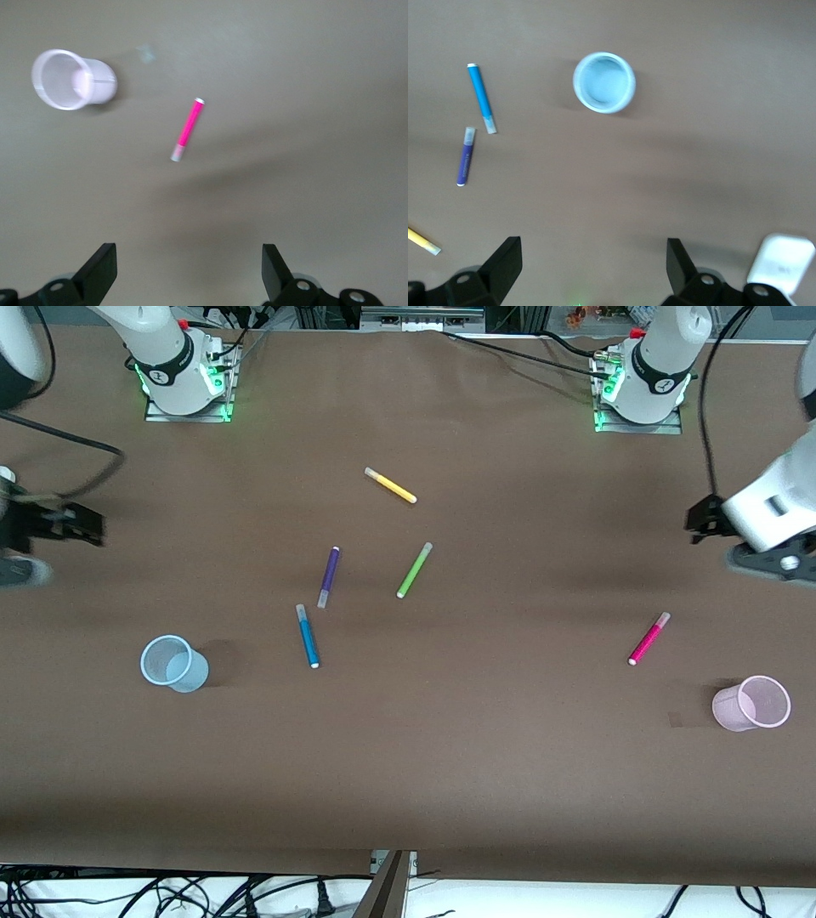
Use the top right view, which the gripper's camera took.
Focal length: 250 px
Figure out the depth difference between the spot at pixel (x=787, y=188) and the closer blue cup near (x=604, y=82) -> Depth difference is 8.2 cm.
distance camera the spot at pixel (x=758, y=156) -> It's roughly 51.9 cm from the lens.
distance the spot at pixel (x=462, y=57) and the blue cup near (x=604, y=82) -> They're about 26.5 cm apart.
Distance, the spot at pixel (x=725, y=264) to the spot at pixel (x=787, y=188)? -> Roughly 23.2 cm.
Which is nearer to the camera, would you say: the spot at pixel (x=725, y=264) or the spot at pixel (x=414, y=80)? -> It's the spot at pixel (x=414, y=80).
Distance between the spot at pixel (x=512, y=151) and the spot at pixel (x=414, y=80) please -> I'd say 21.9 cm.
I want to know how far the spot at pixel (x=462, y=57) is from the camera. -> Roughly 44.9 cm.
